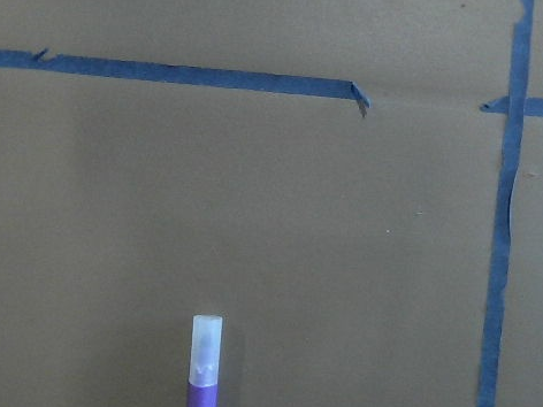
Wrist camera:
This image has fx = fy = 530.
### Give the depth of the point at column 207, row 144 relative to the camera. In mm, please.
Its depth is about 299 millimetres.

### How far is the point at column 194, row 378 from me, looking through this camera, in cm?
28.3 centimetres.

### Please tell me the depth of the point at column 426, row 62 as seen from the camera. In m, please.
About 0.294 metres from the camera.

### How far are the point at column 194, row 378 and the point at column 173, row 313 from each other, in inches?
About 1.5 inches apart.

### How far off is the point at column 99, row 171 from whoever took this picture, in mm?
302 millimetres from the camera.

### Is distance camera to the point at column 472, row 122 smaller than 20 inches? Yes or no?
yes

